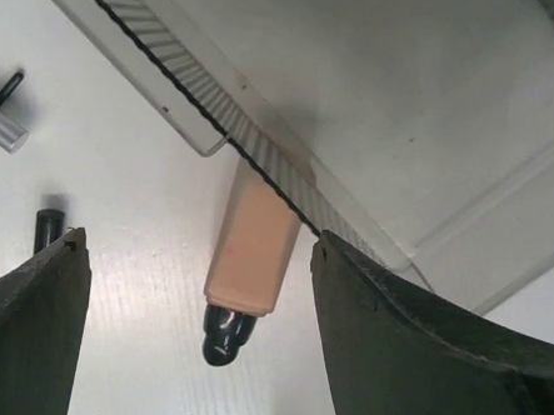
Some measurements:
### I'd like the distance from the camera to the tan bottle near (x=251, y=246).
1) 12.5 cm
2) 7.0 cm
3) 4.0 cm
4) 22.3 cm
4

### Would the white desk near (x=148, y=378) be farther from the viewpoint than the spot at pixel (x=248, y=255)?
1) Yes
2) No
1

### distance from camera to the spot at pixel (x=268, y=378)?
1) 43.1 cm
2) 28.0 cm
2

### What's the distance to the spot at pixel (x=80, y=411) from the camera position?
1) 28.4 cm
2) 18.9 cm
1

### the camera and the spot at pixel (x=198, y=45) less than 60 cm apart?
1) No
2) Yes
2

